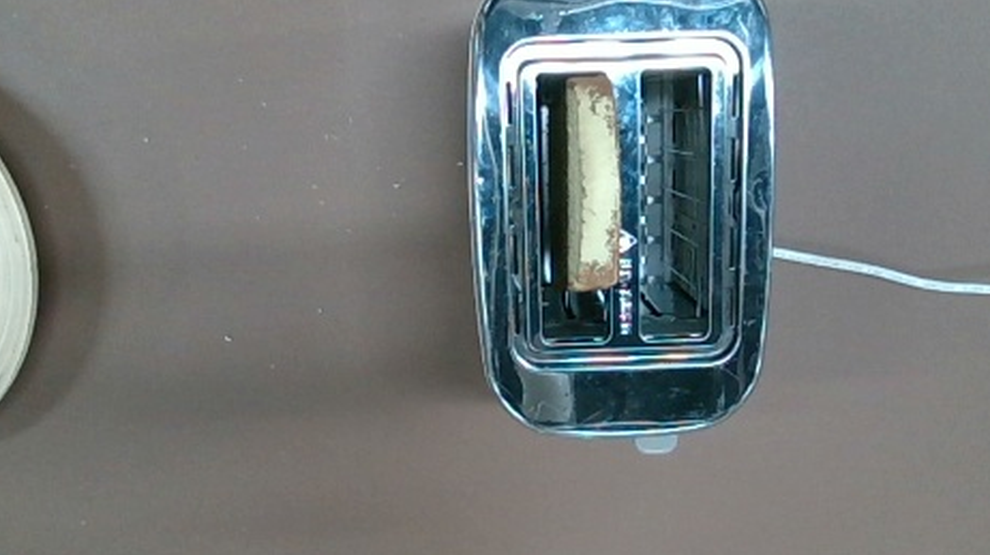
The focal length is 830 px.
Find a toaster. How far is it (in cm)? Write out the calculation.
Pixel: (620, 65)
Opposite edges: (472, 200), (772, 200)
Span in pixels = 772 − 472 = 300 px
Real span ≈ 15.4 cm
Distance from the camera = focal length × real span ÷ span in pixels = 830 × 15.4 ÷ 300 = 42.6 cm
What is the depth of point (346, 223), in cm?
60.4
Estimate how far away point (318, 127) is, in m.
0.591
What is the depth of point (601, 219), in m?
0.405
